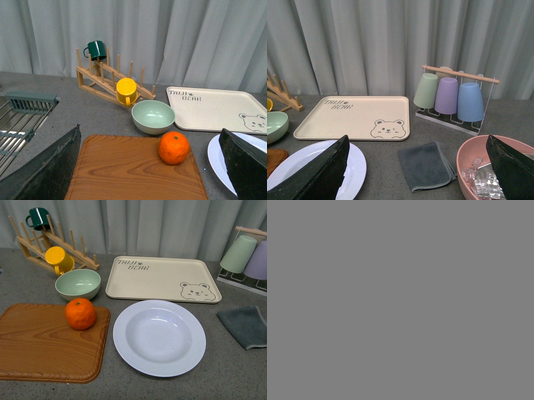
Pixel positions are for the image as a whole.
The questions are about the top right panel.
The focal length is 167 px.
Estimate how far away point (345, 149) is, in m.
0.093
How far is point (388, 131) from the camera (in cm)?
56.0
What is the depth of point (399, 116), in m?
0.638
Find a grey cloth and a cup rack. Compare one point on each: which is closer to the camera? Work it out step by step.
Grey cloth: pixel (427, 166), depth ~ 42.7 cm
Cup rack: pixel (459, 74), depth ~ 54.9 cm
Depths: 42.7 < 54.9
Closer to the camera: grey cloth
